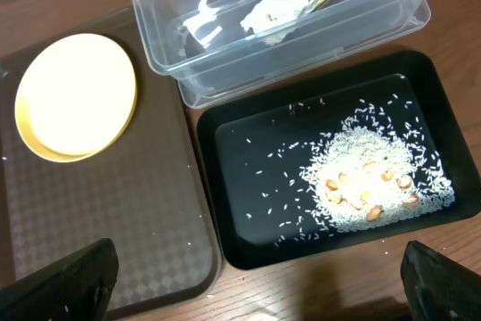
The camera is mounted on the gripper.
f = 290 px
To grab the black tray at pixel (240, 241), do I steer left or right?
left
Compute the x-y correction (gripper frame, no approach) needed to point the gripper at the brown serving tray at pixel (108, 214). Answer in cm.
19.4 cm to the left, then 15.0 cm down
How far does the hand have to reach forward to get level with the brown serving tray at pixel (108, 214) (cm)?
23.9 cm
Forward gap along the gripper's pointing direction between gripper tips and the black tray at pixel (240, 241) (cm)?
19.9 cm
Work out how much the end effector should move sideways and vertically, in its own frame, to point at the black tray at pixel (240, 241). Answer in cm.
1.9 cm to the left, then 15.9 cm down
